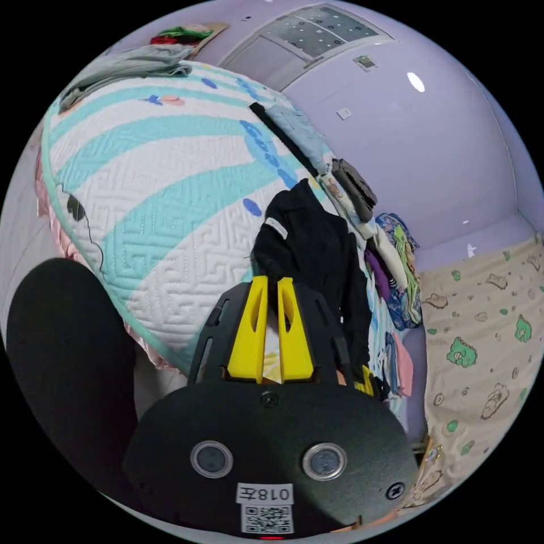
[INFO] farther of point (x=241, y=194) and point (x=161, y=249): Point (x=241, y=194)
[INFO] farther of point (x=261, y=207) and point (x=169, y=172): Point (x=261, y=207)
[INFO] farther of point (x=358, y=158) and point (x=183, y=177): Point (x=358, y=158)
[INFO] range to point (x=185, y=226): 18 cm
